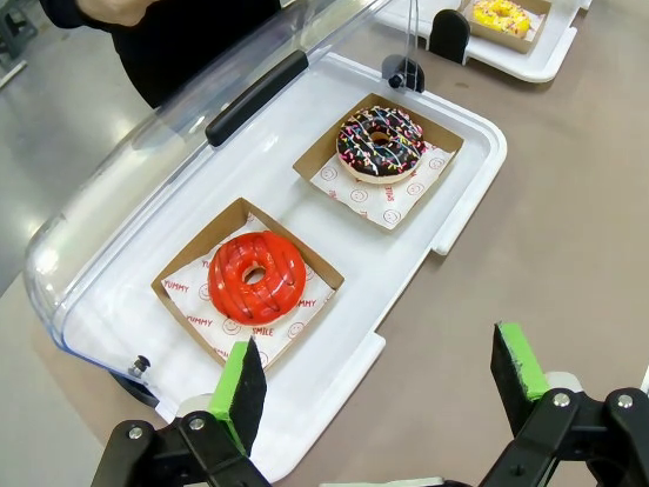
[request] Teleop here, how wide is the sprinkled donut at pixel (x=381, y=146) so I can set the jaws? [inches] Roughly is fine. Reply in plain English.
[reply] The width of the sprinkled donut at pixel (x=381, y=146) is 4 inches.
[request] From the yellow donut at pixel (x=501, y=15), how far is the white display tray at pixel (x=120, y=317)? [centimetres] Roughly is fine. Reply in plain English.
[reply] Taking depth into account, the yellow donut at pixel (x=501, y=15) and the white display tray at pixel (x=120, y=317) are 65 centimetres apart.
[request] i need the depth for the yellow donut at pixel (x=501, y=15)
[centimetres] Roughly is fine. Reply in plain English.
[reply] The camera sees the yellow donut at pixel (x=501, y=15) at a depth of 59 centimetres.
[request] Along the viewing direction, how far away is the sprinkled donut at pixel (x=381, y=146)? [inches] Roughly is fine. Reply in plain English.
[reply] The distance between the lens and the sprinkled donut at pixel (x=381, y=146) is 17 inches.
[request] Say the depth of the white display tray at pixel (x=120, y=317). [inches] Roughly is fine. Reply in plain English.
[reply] In camera coordinates, the white display tray at pixel (x=120, y=317) has a depth of 15 inches.
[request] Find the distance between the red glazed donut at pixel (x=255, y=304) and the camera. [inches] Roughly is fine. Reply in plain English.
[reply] Seen from the camera, the red glazed donut at pixel (x=255, y=304) lies at a depth of 14 inches.
